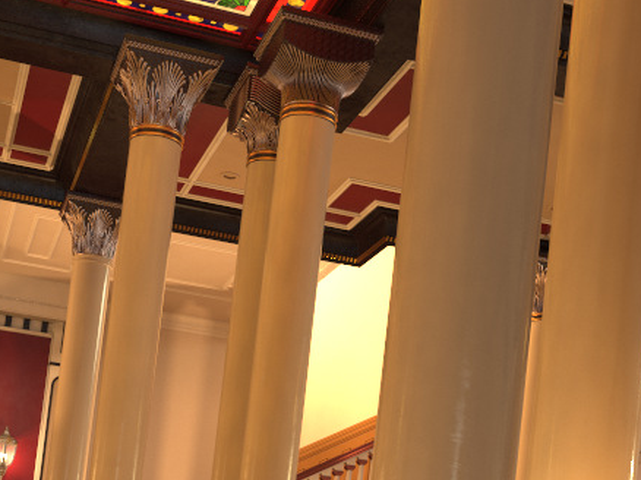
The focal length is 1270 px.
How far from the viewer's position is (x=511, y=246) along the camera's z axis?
122 inches

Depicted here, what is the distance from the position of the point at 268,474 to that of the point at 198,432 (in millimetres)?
9439

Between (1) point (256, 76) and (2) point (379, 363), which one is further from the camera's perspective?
(2) point (379, 363)

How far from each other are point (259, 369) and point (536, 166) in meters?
4.91

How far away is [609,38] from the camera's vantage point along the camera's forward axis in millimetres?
4395

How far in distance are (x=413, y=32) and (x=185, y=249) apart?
256 inches

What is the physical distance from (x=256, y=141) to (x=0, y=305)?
780cm

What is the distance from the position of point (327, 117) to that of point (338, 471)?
589 cm

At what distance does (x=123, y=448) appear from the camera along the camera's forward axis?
8.27 meters

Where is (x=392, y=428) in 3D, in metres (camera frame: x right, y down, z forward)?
(0.17, 0.43, 3.00)

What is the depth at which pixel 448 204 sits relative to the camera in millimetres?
3110

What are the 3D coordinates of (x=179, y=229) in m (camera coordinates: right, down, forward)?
(-1.38, -0.09, 12.65)

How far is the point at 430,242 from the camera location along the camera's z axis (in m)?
3.10

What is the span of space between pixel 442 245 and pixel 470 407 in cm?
39

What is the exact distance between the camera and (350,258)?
13.1 metres

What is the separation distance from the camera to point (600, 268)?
13.6 ft

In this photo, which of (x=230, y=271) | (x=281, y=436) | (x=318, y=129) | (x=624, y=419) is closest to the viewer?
(x=624, y=419)

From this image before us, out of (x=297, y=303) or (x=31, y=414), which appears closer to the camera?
(x=297, y=303)

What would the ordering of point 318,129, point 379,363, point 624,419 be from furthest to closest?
point 379,363
point 318,129
point 624,419

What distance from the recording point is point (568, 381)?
4.05 metres

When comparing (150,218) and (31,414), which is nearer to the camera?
(150,218)

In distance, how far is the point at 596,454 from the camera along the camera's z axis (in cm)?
395

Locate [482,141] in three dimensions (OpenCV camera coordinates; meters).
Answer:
(0.37, -0.22, 3.14)
